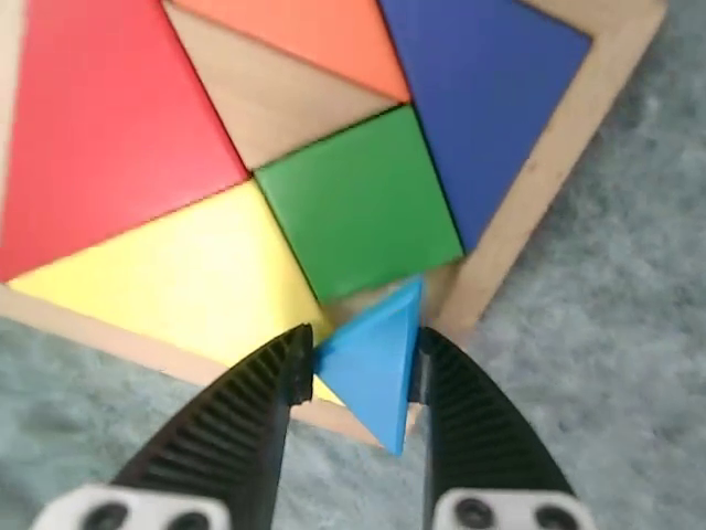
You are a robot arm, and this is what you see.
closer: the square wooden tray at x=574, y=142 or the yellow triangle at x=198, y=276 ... The square wooden tray.
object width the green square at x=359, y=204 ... 4 centimetres.
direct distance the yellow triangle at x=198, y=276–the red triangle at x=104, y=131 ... 4 centimetres.
